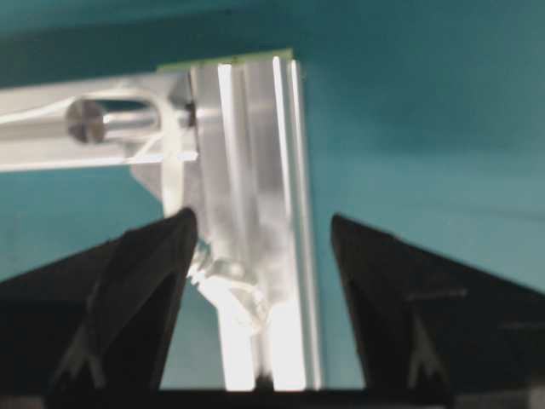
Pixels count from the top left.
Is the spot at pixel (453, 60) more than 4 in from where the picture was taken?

yes

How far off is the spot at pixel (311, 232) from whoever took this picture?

I'd estimate 7.9 in.

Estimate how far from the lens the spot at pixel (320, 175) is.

I'd say 7.9 in.

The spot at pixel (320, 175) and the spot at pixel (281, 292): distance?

Close to 1.8 in.

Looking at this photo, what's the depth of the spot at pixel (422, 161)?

7.5 in from the camera.

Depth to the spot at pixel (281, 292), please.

Maybe 7.5 in.

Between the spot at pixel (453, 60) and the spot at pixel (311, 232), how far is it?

Roughly 2.9 in in a straight line.

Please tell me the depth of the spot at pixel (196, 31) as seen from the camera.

Depth: 8.0 in.

